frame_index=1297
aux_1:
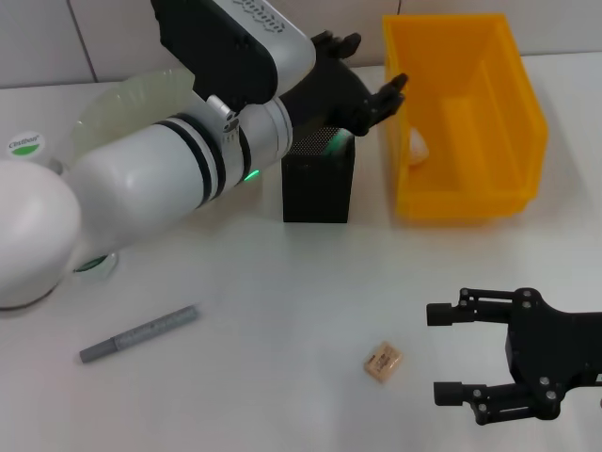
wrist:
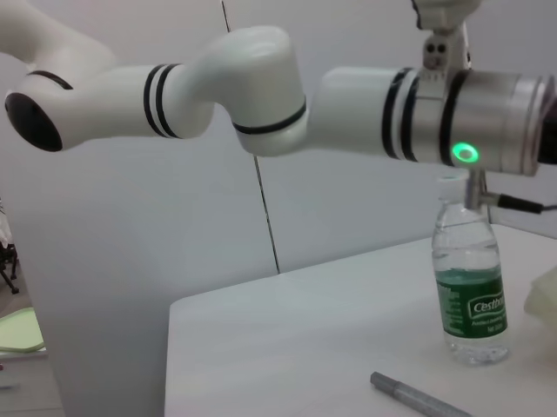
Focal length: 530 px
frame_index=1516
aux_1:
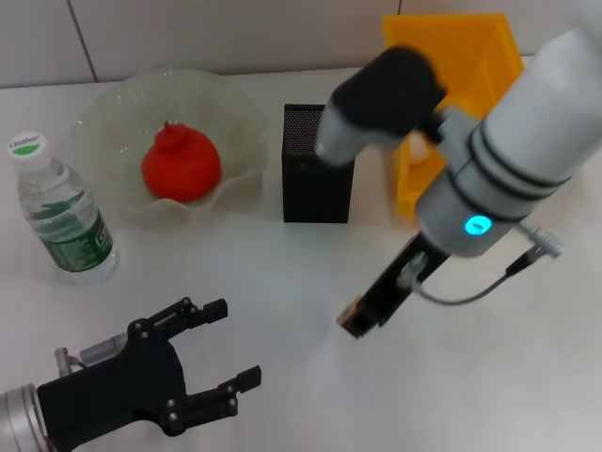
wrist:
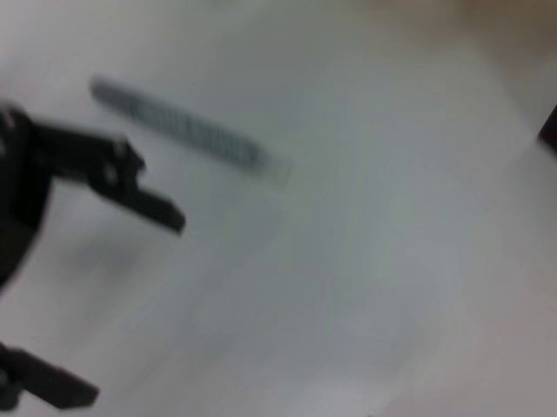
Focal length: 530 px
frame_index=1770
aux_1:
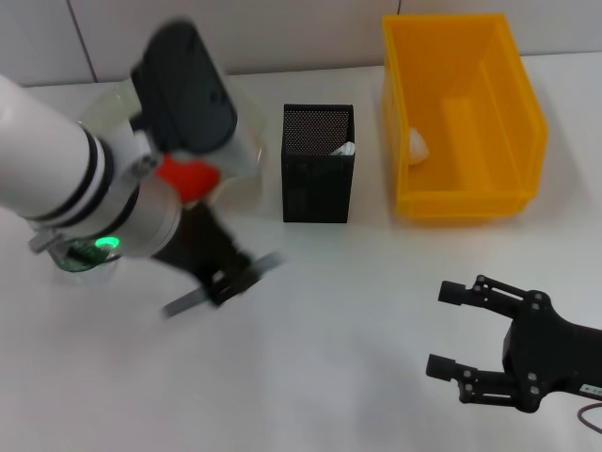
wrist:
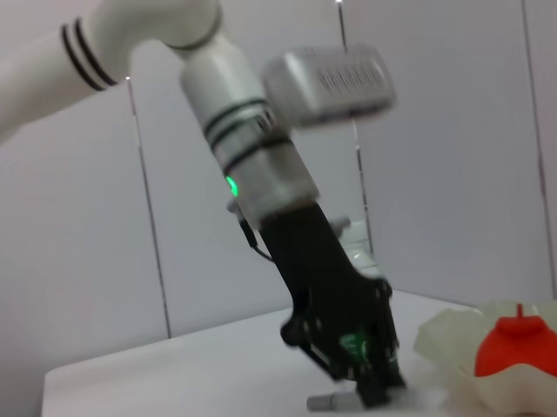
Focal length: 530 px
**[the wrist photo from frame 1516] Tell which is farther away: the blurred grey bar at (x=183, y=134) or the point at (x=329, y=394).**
The blurred grey bar at (x=183, y=134)

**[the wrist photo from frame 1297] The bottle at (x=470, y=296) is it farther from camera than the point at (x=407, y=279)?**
No

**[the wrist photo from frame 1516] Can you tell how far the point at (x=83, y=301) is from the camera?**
28.3 cm

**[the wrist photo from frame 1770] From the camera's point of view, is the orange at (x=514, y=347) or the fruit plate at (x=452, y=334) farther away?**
The fruit plate

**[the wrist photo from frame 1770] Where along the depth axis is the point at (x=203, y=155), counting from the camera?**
90.4 cm

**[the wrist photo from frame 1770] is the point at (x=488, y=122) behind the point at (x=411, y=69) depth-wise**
No

